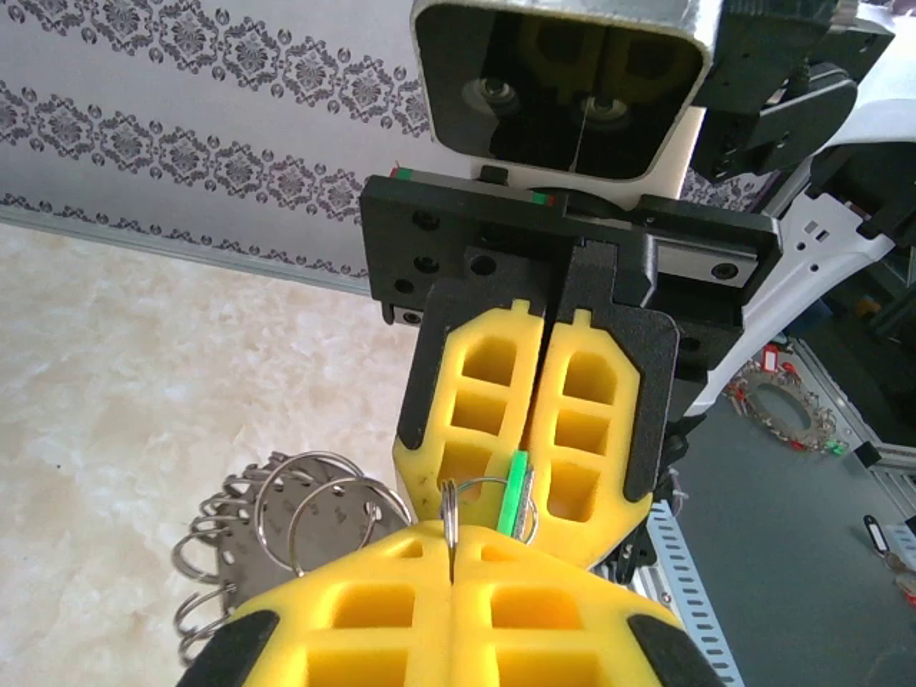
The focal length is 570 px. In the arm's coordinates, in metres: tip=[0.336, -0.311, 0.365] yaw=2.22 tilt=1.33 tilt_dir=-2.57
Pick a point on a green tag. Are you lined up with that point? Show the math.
Green tag: at (514, 494)
Where the gripper would land if it went straight down: below the picture
Gap right in the picture ≈ 0.009 m
Gap up in the picture ≈ 0.010 m
Picture right, in the arm's axes = (cos(yaw), sin(yaw)) = (cos(2.22), sin(2.22)) = (-0.605, 0.797)
Picture up, in the arm's axes = (-sin(yaw), cos(yaw)) = (-0.797, -0.605)
Move = gap right × picture right + gap up × picture up = 0.009 × (-0.605, 0.797) + 0.010 × (-0.797, -0.605) = (-0.013, 0.001) m
New position = tip + move = (0.336, -0.311) + (-0.013, 0.001) = (0.323, -0.310) m
Distance to move = √((-0.013)² + 0.001²) = 0.013 m
Lined up (within 0.02 m)? 0.013 < 0.02, so yes
